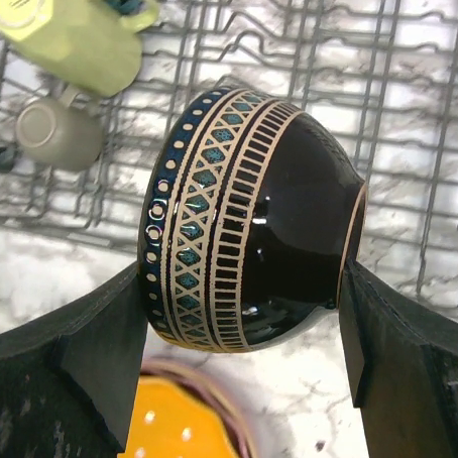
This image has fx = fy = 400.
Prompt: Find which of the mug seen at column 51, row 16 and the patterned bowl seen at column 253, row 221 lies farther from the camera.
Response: the mug

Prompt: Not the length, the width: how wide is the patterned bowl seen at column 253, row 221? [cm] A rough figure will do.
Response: approx. 7cm

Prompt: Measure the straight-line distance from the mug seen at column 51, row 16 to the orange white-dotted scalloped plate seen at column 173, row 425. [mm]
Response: approx. 347mm

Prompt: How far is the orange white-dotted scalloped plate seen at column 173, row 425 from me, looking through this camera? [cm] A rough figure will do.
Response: approx. 34cm

